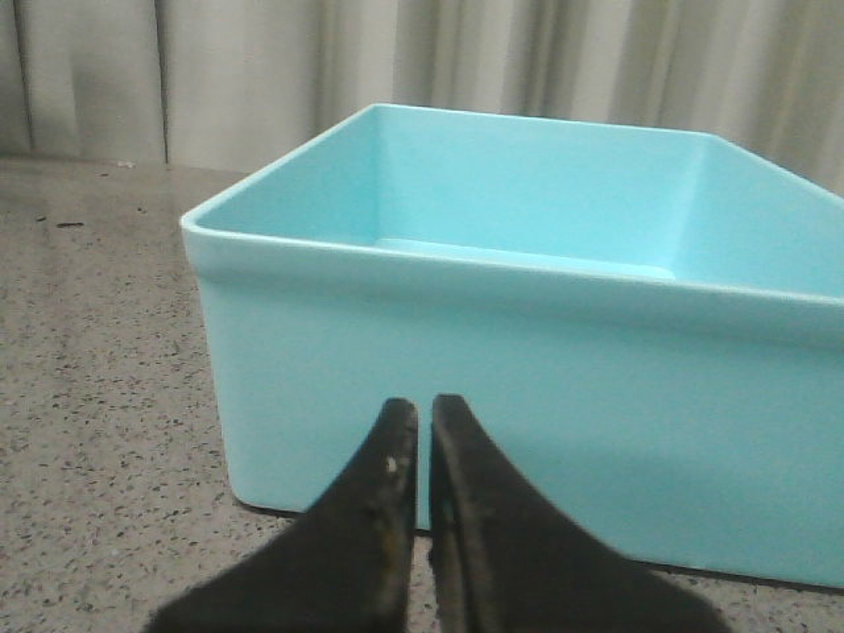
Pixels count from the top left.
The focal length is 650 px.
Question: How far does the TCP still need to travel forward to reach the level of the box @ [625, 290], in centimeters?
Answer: About 6.3 centimeters

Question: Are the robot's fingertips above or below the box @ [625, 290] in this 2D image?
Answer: Below

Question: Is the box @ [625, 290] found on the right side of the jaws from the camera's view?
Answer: Yes

